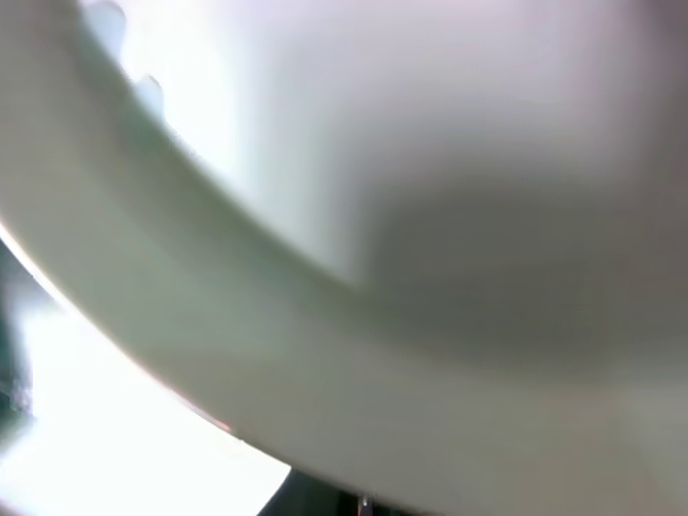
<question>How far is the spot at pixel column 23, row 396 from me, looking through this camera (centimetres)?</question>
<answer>14.9</answer>
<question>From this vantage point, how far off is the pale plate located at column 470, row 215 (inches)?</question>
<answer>4.0</answer>
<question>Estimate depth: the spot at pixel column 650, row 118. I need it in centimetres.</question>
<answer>8.9</answer>
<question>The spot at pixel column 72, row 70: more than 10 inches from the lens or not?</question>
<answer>No.</answer>
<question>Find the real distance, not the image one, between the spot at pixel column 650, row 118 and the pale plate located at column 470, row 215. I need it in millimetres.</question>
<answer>39</answer>
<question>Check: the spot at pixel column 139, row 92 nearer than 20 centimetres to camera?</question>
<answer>Yes.</answer>
